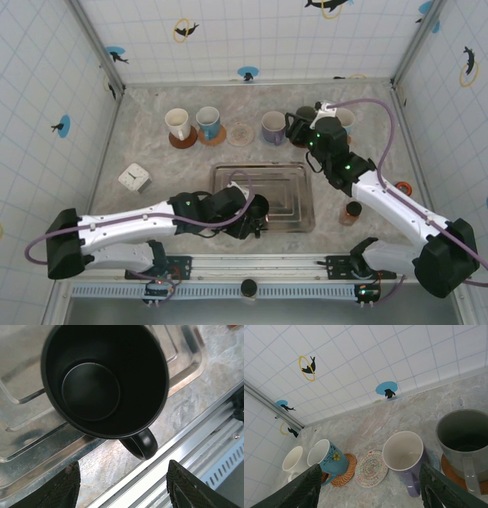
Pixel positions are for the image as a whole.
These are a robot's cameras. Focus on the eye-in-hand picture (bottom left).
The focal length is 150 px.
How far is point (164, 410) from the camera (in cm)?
21.9
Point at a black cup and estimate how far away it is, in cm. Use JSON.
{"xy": [105, 378], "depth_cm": 17.4}
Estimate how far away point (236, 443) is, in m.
0.274
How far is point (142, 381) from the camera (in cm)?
13.2
